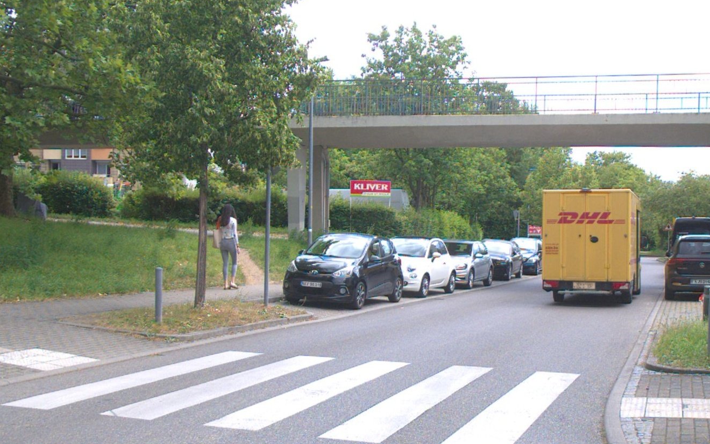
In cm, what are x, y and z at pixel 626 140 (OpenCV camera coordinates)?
(934, -266, 2947)

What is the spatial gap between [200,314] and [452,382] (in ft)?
20.2

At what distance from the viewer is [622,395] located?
798cm

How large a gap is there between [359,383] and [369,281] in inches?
383

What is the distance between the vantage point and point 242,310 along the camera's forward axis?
15183 mm

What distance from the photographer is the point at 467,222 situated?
62.9 m

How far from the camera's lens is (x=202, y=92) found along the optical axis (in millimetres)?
13134

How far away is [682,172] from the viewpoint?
62.5 m

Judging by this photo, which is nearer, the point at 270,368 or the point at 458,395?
the point at 458,395

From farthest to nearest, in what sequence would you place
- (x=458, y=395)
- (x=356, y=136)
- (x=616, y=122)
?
(x=356, y=136) > (x=616, y=122) > (x=458, y=395)

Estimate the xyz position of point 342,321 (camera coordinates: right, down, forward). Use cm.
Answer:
(-22, 170, 1556)

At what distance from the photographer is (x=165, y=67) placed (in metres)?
14.6

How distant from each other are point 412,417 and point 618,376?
3.25 metres

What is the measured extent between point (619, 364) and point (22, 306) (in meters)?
8.99

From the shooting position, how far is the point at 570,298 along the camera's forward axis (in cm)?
2284

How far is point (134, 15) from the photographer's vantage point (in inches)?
532

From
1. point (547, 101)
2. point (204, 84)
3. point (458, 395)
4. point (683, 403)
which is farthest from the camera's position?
point (547, 101)

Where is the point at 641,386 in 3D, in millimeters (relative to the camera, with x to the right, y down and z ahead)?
(2839, 1549, 8458)

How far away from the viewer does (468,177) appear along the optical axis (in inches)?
1955

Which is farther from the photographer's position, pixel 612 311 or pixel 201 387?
pixel 612 311

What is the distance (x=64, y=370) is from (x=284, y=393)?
8.48ft

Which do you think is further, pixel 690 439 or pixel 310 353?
pixel 310 353

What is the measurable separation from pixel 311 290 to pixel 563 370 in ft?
28.8
